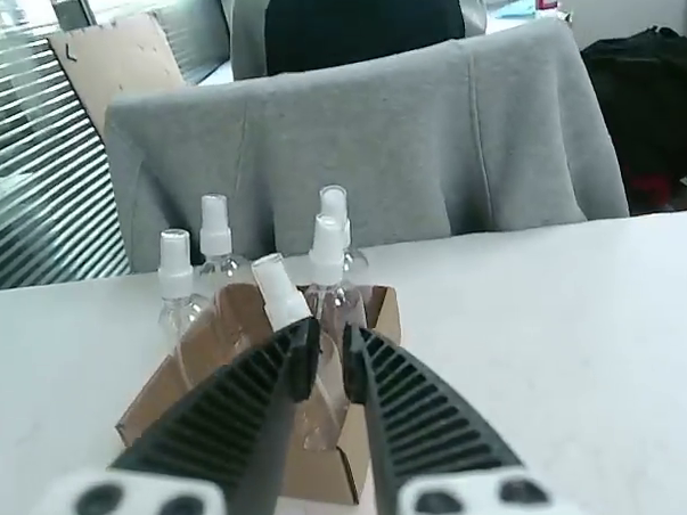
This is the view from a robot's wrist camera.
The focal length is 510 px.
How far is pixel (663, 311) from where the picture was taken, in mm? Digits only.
453
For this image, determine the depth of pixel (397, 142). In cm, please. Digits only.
53
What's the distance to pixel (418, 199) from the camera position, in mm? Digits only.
574
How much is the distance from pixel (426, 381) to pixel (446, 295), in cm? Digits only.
42
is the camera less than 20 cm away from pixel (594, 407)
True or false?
False.
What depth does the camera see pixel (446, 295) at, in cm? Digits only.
51
